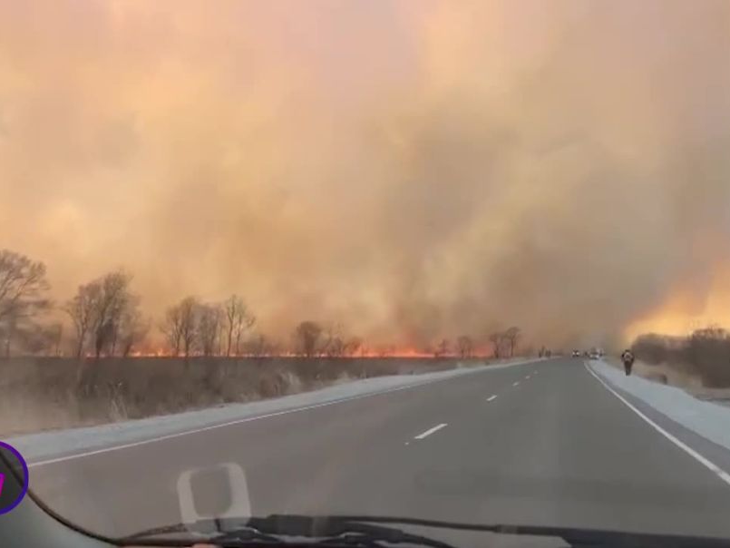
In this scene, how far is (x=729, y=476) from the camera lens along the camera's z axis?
10541 mm

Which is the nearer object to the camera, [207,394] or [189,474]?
[189,474]

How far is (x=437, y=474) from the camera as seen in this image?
982cm

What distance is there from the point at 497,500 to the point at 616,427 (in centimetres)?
1004

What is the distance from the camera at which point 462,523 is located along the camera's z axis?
15.0ft

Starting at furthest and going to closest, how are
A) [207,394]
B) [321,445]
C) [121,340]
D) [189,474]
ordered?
[207,394]
[121,340]
[321,445]
[189,474]

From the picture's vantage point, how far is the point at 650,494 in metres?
8.43

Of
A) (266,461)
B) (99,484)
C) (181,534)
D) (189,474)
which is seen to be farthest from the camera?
(266,461)

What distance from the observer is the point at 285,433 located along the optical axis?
1519 centimetres

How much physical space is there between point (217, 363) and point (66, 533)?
30.6m

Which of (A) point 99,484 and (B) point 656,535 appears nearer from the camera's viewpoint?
(B) point 656,535

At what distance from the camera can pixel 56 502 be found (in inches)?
257

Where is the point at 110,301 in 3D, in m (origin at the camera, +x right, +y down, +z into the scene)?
(-7.12, 0.78, 22.74)

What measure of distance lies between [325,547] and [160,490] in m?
4.74

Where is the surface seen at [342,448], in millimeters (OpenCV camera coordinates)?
(-356, 2726, 12815)

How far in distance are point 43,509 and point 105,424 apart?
48.8 ft

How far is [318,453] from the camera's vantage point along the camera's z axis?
12.2 meters

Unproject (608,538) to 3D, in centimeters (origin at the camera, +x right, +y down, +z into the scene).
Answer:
(119, 129, 405)

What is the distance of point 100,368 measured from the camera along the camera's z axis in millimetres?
22003

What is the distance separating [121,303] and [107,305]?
105cm

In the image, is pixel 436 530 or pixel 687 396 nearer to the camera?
pixel 436 530

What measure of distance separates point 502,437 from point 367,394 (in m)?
16.4

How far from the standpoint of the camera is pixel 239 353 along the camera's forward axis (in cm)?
3995
